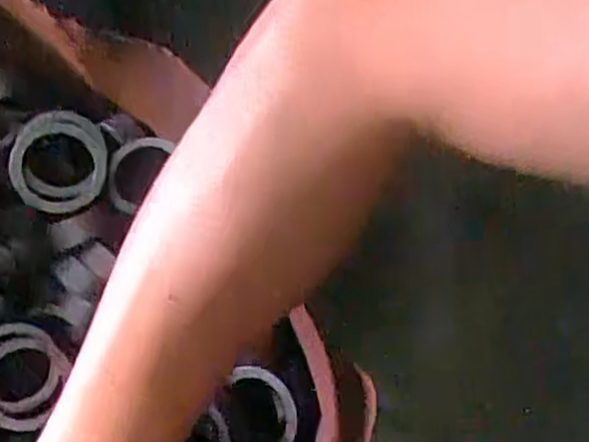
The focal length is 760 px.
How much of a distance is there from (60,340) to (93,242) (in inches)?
2.49

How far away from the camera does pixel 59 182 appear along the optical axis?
17.77 inches

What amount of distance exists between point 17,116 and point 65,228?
92 mm

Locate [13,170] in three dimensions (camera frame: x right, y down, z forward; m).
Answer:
(-0.162, -0.029, 0.442)

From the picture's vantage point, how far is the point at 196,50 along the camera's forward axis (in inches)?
16.36

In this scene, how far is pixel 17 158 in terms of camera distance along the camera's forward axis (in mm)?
445

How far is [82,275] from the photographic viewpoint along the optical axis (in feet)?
1.522

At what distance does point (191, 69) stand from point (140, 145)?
0.223 feet

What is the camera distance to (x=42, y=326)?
18.29 inches

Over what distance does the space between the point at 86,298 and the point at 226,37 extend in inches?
7.27

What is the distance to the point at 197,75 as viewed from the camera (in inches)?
17.11

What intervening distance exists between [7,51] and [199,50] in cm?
18.1

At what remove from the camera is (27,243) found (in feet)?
1.512

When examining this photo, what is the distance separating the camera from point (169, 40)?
0.421 meters

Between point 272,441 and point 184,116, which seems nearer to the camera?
point 272,441

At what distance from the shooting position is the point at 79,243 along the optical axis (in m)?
0.460

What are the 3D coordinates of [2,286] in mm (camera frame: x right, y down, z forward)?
(-176, 40, 461)

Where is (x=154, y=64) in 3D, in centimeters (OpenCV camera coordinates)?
(-8.3, -9.2, 45.1)

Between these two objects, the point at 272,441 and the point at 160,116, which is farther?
the point at 160,116
